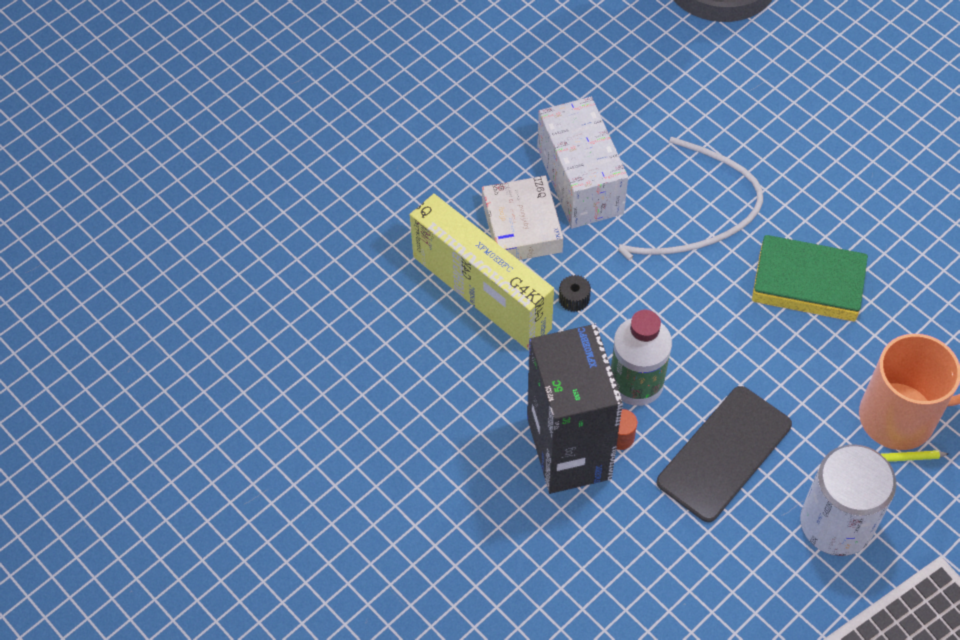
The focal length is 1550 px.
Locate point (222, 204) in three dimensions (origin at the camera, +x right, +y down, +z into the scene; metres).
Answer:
(-0.296, -0.133, 1.777)

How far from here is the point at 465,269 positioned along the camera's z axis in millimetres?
1652

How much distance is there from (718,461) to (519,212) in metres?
0.36

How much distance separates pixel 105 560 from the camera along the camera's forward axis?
5.113ft

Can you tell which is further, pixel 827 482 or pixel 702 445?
pixel 702 445

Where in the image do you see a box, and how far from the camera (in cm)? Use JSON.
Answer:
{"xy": [481, 271], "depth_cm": 162.5}

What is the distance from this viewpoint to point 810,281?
5.522 feet

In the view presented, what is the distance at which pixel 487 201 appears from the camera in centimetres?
173.9

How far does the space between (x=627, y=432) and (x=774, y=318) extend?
9.21 inches

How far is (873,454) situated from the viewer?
148.6 centimetres

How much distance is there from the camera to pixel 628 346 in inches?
61.51

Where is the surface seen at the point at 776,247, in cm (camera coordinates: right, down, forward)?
(32.7, -8.0, 170.6)

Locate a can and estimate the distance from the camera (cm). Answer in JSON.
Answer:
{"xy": [847, 499], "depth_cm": 146.3}

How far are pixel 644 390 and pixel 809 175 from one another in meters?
0.36

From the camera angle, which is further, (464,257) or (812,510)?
(464,257)

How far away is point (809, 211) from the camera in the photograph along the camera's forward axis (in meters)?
1.76

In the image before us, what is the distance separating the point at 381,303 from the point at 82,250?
1.141 feet

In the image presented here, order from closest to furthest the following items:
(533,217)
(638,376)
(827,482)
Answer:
(827,482) < (638,376) < (533,217)

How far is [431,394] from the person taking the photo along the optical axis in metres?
1.65
